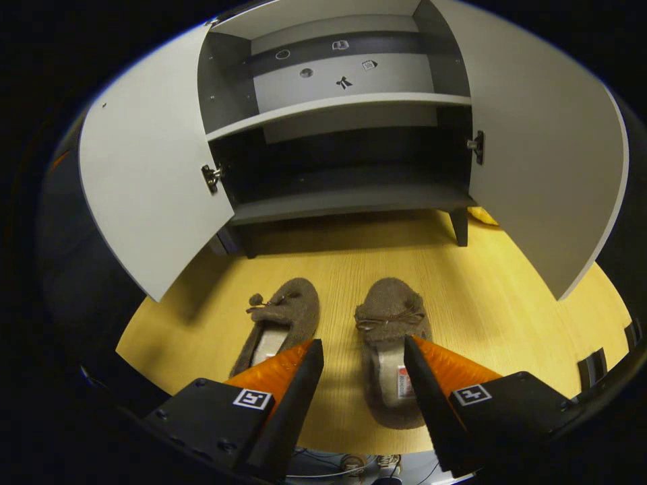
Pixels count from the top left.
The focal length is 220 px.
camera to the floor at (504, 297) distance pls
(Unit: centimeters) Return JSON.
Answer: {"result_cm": 23.8}
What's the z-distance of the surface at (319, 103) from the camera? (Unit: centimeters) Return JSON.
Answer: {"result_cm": 26.1}
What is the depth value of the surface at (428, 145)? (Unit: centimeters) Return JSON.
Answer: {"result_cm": 48.4}
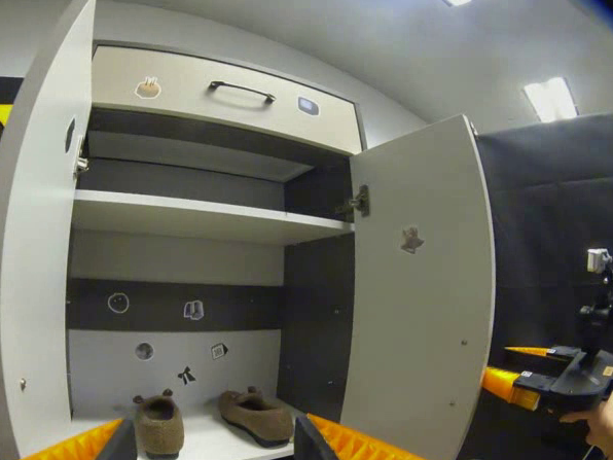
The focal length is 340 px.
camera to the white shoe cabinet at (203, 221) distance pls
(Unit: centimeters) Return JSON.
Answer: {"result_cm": 55.6}
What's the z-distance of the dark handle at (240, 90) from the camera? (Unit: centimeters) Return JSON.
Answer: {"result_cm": 53.4}
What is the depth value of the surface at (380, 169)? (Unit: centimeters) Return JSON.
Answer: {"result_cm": 58.1}
